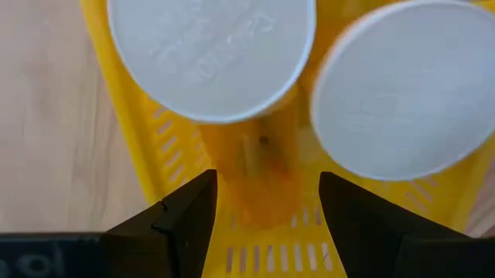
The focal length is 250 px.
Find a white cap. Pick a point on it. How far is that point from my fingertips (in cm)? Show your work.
Where the fingertips would meet: at (272, 185), depth ≈ 11.0 cm
White cap: at (213, 53), depth ≈ 5.2 cm
Ahead = object depth - fingertip depth = 5.2 - 11.0 = -5.8 cm
Right of the fingertips ≈ -1.7 cm
Down from the fingertips ≈ -3.7 cm
Distance = √(ahead² + right² + down²) = √((-5.8)² + (-1.7)² + (-3.7)²) = 7.1 cm
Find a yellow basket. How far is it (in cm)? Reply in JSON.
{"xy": [289, 251], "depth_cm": 13.4}
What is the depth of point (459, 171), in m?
0.081
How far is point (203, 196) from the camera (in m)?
0.084
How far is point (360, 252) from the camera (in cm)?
7.5
